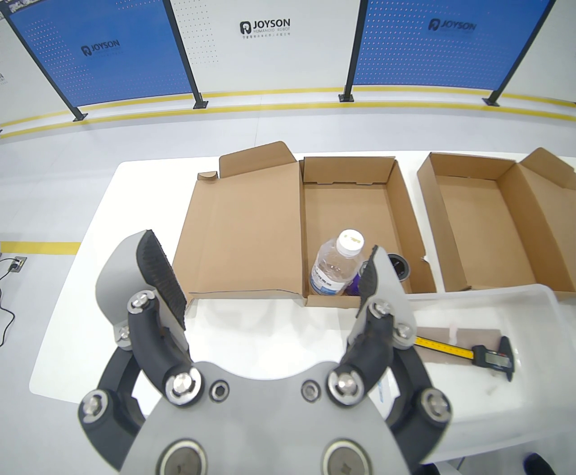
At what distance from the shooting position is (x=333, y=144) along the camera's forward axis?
1786mm

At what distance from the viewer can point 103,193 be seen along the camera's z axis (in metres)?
1.68

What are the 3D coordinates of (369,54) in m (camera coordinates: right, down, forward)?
(0.845, -1.615, 1.778)

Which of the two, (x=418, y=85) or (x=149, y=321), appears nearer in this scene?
(x=149, y=321)

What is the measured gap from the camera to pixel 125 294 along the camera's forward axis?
87 mm

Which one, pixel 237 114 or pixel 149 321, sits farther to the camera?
pixel 237 114

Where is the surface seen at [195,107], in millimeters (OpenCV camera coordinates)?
(-813, -1384, 2205)

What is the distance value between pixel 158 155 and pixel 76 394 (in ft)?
6.34

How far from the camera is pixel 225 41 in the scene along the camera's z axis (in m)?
1.76

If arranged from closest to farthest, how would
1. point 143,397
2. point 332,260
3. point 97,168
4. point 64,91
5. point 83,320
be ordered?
1. point 332,260
2. point 143,397
3. point 83,320
4. point 97,168
5. point 64,91

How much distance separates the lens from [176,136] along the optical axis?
6.478ft

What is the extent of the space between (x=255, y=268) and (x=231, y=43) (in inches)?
88.67

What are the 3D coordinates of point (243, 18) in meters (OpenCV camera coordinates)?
(-0.236, -1.774, 1.611)

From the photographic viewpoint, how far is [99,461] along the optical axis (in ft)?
2.82

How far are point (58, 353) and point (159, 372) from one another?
0.54 meters

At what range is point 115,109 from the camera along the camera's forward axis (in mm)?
2303

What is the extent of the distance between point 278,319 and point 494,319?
15.69 inches

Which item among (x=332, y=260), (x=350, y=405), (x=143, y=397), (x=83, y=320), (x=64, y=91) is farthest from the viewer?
(x=64, y=91)

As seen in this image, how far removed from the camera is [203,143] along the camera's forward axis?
6.231ft

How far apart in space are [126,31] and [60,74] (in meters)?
0.96

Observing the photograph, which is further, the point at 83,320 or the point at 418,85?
the point at 418,85

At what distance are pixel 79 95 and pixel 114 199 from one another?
2.77 meters

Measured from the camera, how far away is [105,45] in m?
1.75
